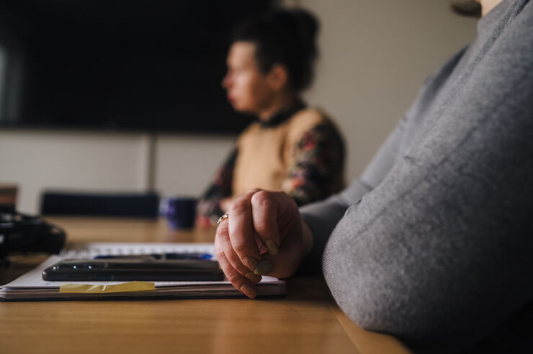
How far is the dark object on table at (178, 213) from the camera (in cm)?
106.2
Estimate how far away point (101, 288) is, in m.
0.359
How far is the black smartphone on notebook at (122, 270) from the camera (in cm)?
39.8
